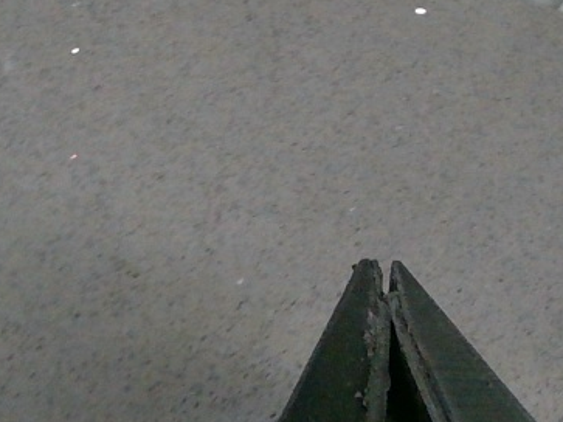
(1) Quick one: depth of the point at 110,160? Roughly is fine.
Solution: Close to 37 cm.
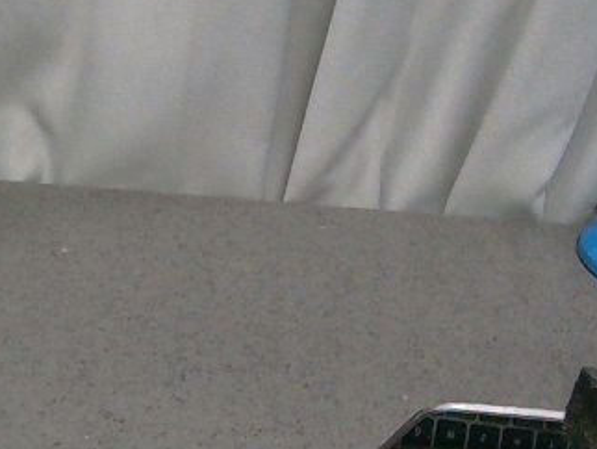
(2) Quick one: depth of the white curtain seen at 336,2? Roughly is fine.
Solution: Close to 63 cm.
